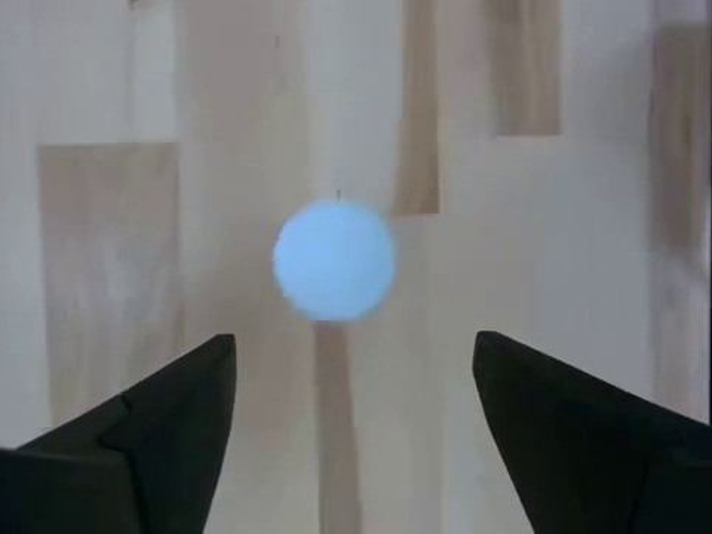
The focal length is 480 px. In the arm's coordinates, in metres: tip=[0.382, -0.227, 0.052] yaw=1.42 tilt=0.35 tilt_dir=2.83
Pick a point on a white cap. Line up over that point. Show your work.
White cap: pixel (335, 258)
Spot straight below the gripper: (331, 328)
Gap right in the image: about -0.005 m
Gap up in the image: about 0.021 m
Image right, in the arm's axes = (cos(yaw), sin(yaw)) = (cos(1.42), sin(1.42)) = (0.150, 0.989)
Image up, in the arm's axes = (-sin(yaw), cos(yaw)) = (-0.989, 0.150)
Move = gap right * image right + gap up * image up = -0.005 * (0.150, 0.989) + 0.021 * (-0.989, 0.150) = (-0.022, -0.002) m
Goal = tip + move = (0.382, -0.227) + (-0.022, -0.002) = (0.360, -0.229) m
Distance to move = sqrt((-0.022)^2 + (-0.002)^2) = 0.022 m
Already lined up (within 0.02 m)? 0.022 >= 0.02, so no
